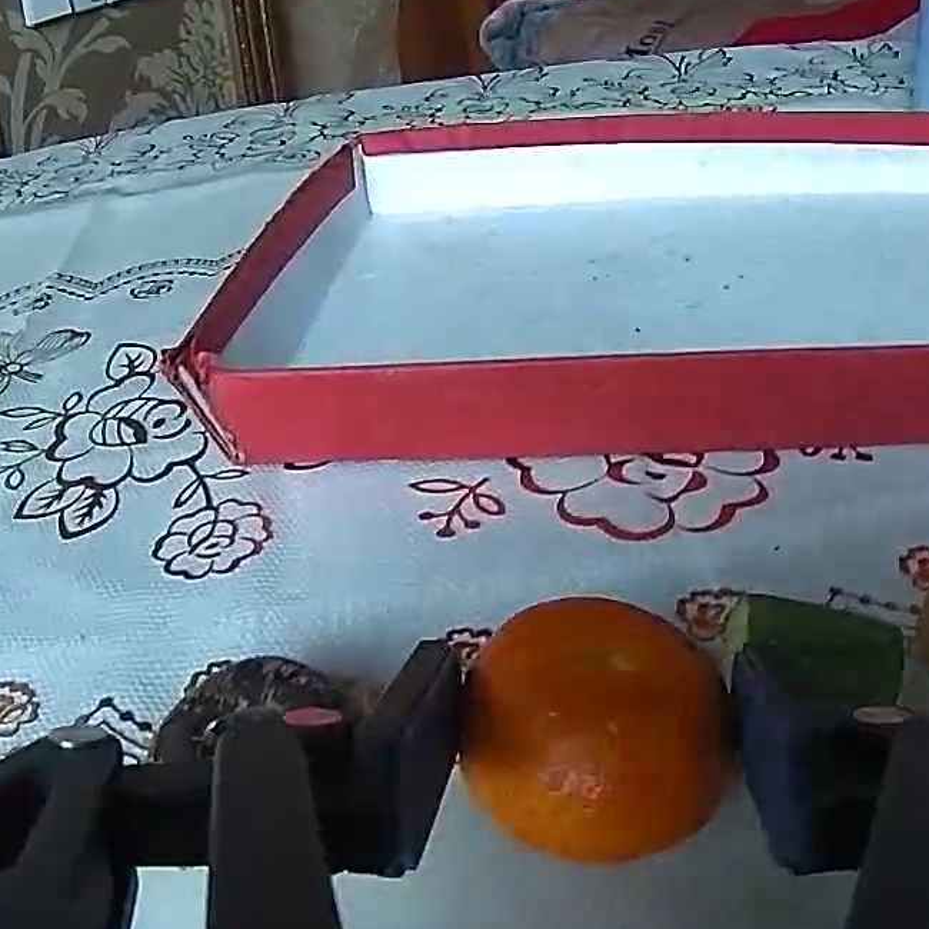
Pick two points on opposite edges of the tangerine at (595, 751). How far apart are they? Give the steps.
Actual span ~ 3.7 cm
Endpoints: (595, 598), (595, 861)
Apparent span = 861 - 598 = 263 px
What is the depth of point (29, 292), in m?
0.40
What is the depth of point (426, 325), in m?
0.34
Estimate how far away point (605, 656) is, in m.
0.14
